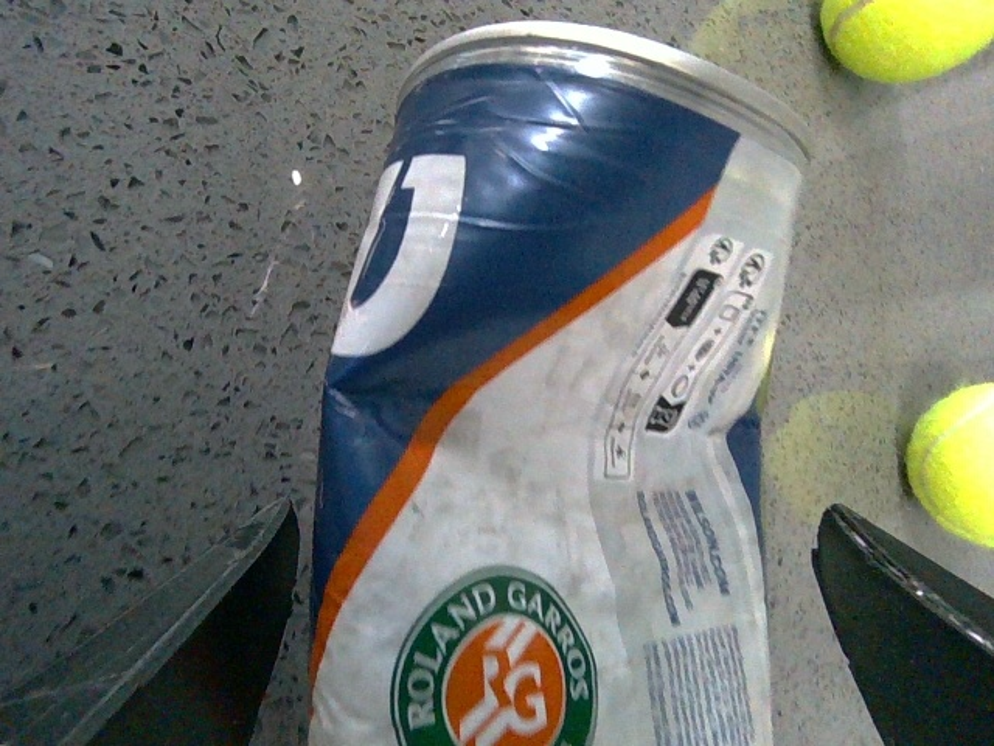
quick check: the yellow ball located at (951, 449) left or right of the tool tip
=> right
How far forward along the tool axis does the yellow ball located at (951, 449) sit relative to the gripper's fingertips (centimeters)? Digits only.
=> 12.0
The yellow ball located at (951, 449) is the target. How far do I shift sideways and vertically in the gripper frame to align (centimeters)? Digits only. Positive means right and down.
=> 17.1, 7.5
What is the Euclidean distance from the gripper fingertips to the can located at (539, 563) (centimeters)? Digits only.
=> 1.9
